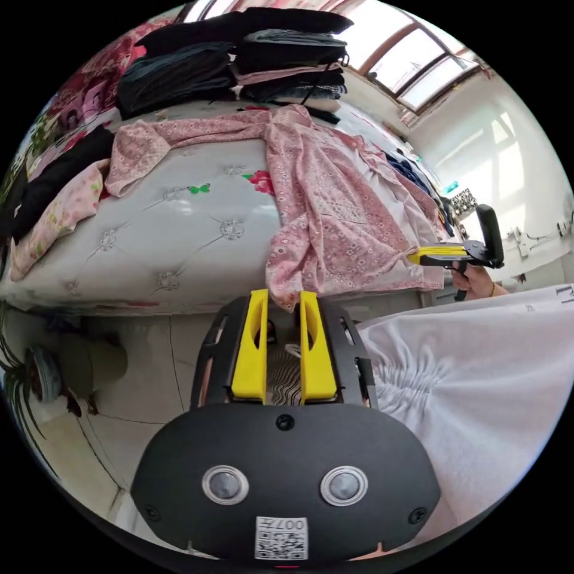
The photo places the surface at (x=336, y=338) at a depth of 0.08 meters.
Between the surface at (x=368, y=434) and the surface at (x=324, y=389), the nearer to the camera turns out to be the surface at (x=368, y=434).
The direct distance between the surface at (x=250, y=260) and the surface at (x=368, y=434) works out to 0.24 meters.
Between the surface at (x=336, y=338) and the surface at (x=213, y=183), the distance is 0.33 meters.
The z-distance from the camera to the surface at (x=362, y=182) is 0.40 meters.
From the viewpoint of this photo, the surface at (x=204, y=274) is 0.23 meters away.
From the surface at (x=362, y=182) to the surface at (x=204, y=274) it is 0.47 meters.
